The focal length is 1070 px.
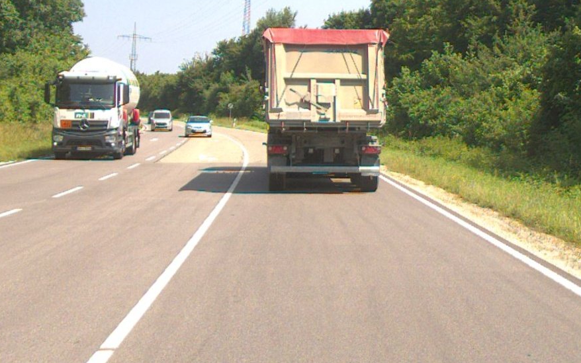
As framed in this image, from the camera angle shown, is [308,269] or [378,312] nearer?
[378,312]

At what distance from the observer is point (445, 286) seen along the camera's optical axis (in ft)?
32.9

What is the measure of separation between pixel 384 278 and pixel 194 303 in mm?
2236

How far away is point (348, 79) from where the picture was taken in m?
22.1

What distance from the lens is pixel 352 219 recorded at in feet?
55.3

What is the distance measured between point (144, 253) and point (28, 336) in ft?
15.8

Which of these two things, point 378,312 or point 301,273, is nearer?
point 378,312

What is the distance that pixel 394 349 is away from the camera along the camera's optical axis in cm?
722

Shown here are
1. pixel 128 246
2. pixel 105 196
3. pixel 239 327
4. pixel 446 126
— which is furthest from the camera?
pixel 446 126

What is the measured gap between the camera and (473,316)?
28.0 feet

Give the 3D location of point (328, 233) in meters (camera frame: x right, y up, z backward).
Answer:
(0.53, -0.68, -14.68)

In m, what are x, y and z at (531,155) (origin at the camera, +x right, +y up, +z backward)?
(8.45, 0.86, -37.00)

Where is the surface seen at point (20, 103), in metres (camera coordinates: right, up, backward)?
(-15.24, 4.24, -61.50)

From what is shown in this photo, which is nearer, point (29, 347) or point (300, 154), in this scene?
point (29, 347)

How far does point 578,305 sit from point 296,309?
2383 millimetres

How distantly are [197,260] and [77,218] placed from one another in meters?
5.43

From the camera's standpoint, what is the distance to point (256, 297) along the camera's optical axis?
9459 millimetres

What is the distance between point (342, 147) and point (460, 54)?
38354 mm

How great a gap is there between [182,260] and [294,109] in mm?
10256

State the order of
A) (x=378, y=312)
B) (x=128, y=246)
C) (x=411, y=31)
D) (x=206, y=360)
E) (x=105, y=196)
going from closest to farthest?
(x=206, y=360), (x=378, y=312), (x=128, y=246), (x=105, y=196), (x=411, y=31)

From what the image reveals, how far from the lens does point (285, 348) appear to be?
24.1 ft

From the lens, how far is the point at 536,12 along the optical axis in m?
59.9

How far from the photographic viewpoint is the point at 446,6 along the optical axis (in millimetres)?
66584
